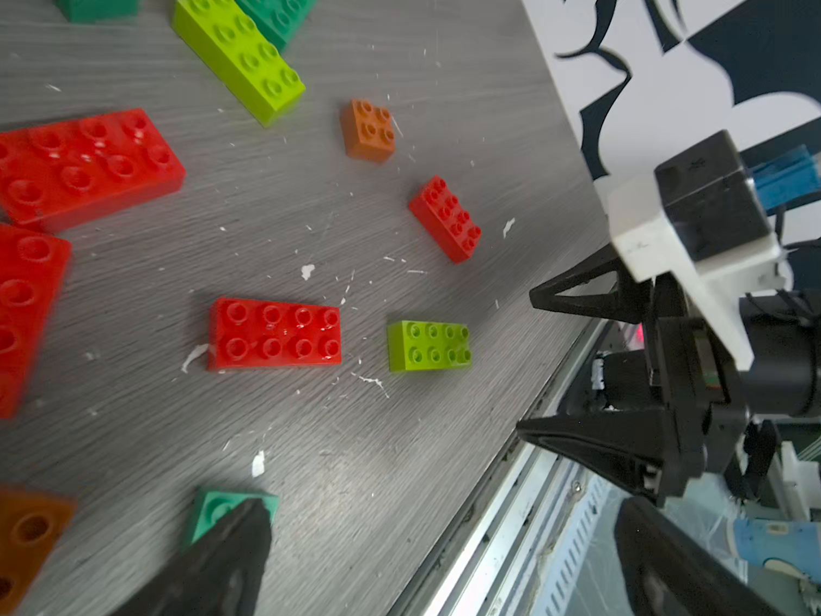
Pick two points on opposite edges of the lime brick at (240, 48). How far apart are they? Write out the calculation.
True size: about 3.6 cm
Edges: (214, 72), (259, 31)
Size in pixels = sqrt((259 - 214)^2 + (72 - 31)^2) = 61 px
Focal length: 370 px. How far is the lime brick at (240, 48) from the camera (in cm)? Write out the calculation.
Depth = focal length * true size / size in pixels = 370 * 3.6 / 61 = 21.8 cm
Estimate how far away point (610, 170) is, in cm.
65.1
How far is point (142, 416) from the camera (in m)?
0.16
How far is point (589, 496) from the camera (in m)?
0.39
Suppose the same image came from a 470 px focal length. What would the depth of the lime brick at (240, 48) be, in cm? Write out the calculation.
Depth = focal length * true size / size in pixels = 470 * 3.6 / 61 = 27.7 cm
